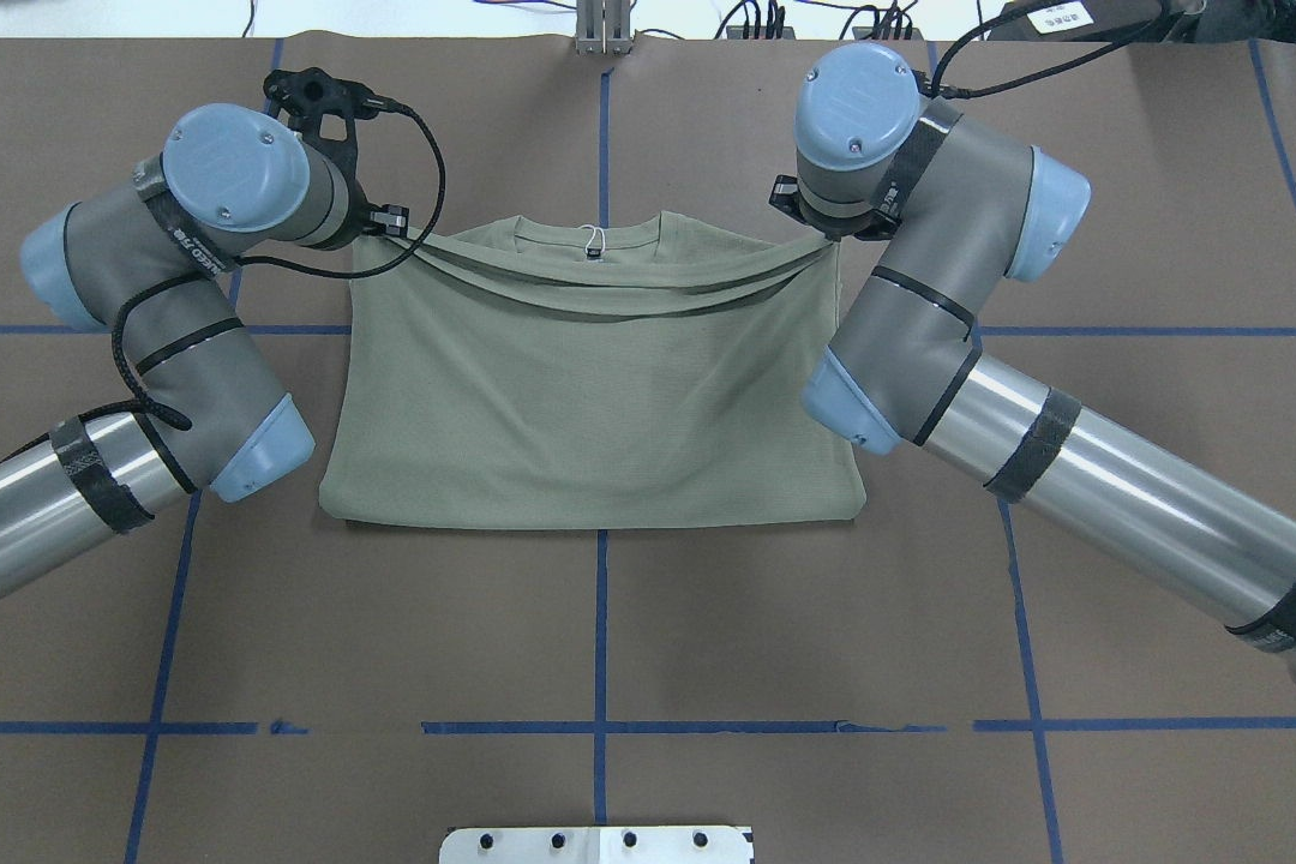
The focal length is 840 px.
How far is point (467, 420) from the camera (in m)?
0.833
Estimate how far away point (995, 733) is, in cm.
76.0
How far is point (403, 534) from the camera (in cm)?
81.8
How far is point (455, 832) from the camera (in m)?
0.717
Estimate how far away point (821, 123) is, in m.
0.531
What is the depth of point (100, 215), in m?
0.530
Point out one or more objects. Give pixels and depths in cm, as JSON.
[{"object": "aluminium frame post", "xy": [603, 27], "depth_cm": 99.0}]
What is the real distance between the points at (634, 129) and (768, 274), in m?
0.258
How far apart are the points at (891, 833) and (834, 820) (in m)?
0.050
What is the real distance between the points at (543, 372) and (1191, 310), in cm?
70.7
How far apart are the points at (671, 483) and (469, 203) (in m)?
0.402
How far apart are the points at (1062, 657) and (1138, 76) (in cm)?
72.5
